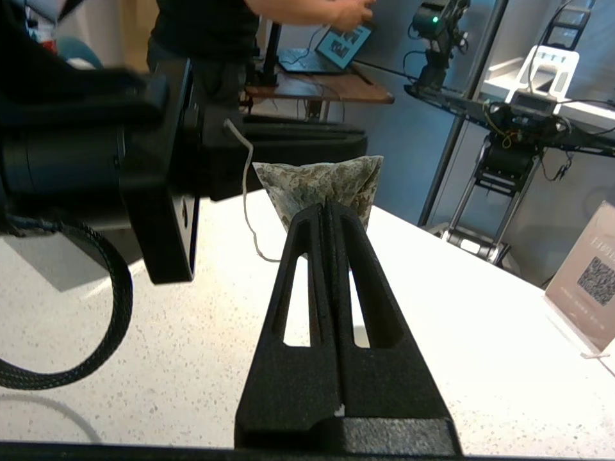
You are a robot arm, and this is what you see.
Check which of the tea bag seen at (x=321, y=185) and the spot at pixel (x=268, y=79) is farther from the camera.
The spot at pixel (x=268, y=79).

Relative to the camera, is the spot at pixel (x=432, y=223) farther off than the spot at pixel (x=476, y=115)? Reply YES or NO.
YES.

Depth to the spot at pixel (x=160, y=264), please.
Approximately 0.16 metres.

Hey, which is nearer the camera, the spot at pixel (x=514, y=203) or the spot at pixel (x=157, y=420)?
The spot at pixel (x=157, y=420).

